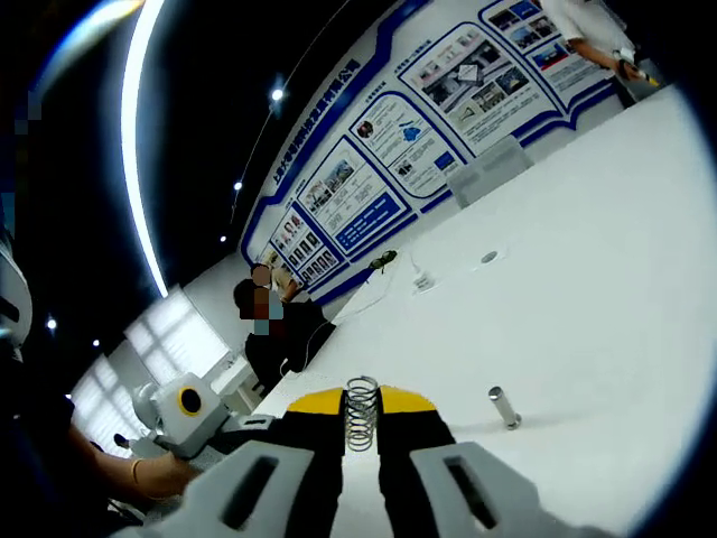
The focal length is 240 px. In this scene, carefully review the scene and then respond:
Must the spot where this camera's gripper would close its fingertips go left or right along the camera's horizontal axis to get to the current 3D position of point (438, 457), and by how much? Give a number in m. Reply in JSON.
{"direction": "right", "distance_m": 0.017}

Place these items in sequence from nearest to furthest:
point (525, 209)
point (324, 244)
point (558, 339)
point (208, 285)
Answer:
point (558, 339) → point (525, 209) → point (324, 244) → point (208, 285)

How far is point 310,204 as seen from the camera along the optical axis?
294.4 centimetres

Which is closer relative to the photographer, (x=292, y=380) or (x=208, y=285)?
(x=292, y=380)

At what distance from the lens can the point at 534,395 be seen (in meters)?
0.154

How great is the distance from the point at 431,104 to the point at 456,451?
2.254m

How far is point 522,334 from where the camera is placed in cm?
22.7

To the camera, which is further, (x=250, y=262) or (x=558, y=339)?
(x=250, y=262)

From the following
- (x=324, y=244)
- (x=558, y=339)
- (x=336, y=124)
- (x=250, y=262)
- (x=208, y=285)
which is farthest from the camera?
(x=250, y=262)

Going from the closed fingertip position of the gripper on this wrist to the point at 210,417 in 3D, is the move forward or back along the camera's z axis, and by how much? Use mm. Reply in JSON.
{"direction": "forward", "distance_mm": 29}

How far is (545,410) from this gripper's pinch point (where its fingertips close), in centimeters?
16.2

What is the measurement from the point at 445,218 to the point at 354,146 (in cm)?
119.5

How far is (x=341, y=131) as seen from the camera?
2.143 metres

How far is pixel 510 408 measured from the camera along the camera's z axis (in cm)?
14.0

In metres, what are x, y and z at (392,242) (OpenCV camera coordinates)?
(0.347, -0.401, 2.710)

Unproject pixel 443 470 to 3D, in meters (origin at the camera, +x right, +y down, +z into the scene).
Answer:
(0.021, 0.050, 0.043)

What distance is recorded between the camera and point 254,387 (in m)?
2.589

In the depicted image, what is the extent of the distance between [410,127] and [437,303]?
198.6 centimetres

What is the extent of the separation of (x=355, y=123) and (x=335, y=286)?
2.425 m

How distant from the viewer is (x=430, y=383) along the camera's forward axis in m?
0.281

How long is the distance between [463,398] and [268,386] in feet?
3.108

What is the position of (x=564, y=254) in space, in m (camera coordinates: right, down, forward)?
(0.303, -0.033, 0.257)

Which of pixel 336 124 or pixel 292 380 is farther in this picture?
pixel 336 124

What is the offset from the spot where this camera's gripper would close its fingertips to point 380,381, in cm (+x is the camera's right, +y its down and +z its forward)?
(2.5, 11.3, 24.2)

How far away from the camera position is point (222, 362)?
144.65 inches

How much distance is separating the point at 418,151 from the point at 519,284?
2.029 metres

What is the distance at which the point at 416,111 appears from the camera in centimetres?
169.0
